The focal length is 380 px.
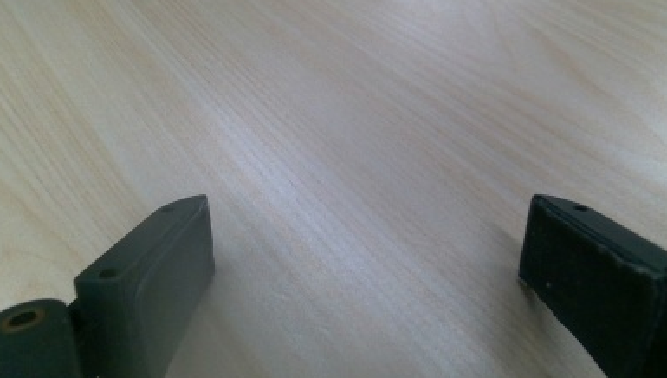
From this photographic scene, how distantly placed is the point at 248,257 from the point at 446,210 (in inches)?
2.62

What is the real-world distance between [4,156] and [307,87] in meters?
0.118

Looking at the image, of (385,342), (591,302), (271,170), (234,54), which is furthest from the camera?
(234,54)

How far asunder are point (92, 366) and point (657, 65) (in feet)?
0.682

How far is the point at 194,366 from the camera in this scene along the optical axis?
0.103 meters

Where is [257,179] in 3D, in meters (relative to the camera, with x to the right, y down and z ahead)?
(-0.027, -0.003, 0.131)

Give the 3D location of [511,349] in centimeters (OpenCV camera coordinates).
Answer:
(5.1, 4.6, 10.6)

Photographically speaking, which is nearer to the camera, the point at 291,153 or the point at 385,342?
the point at 385,342

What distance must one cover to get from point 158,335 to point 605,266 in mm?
80

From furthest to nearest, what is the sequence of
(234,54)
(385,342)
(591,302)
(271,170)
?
1. (234,54)
2. (271,170)
3. (385,342)
4. (591,302)

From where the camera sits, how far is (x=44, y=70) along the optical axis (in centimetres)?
16.4

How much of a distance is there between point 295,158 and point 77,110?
9.4cm

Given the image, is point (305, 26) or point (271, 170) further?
point (305, 26)

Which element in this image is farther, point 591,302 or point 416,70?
point 416,70

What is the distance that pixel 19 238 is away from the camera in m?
0.126

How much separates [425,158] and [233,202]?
0.069 metres

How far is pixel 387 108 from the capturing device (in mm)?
144

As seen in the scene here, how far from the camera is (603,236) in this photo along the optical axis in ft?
0.212

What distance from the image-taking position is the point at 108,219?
0.413ft

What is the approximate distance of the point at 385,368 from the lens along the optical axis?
10.2 centimetres

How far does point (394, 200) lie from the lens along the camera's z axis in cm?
12.6

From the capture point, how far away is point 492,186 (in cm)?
12.7

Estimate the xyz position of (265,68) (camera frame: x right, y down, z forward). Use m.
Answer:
(-0.028, -0.050, 0.156)
